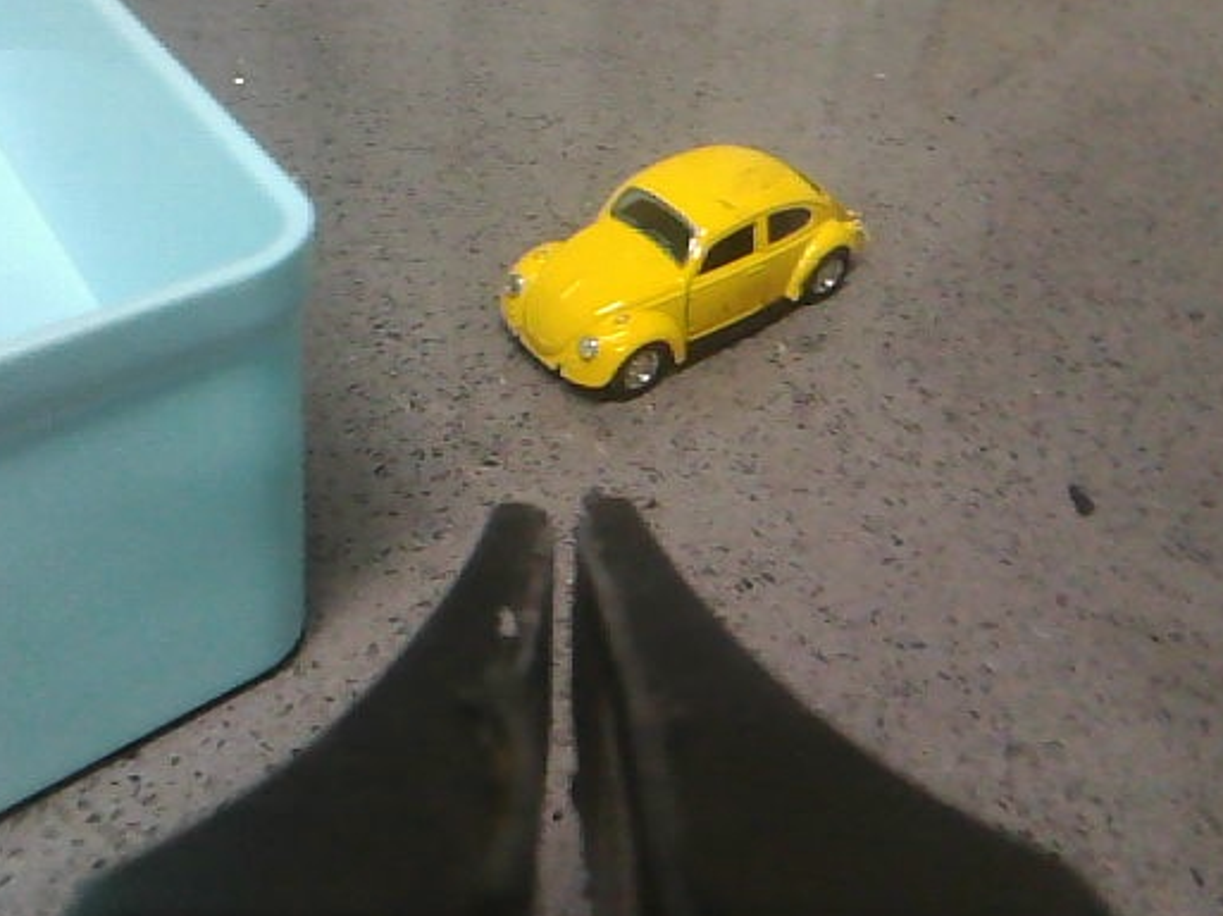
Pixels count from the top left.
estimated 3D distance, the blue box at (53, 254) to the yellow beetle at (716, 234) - 18.2 centimeters
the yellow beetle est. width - 4.5 centimeters
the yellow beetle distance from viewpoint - 29.7 centimeters
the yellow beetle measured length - 9.2 centimeters
